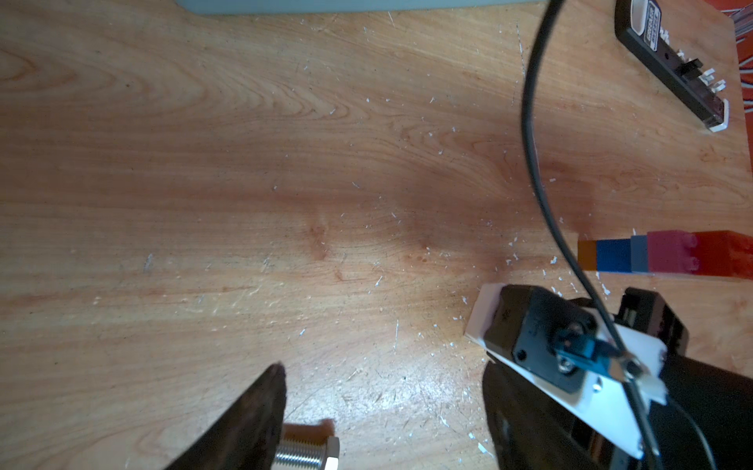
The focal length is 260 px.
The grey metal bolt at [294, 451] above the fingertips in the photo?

no

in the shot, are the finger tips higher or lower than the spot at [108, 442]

higher

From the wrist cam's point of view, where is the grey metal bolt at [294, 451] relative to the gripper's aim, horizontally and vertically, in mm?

left by 57, down by 114

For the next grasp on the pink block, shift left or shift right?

right

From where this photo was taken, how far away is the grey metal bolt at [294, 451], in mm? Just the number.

173

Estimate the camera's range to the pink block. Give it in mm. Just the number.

208

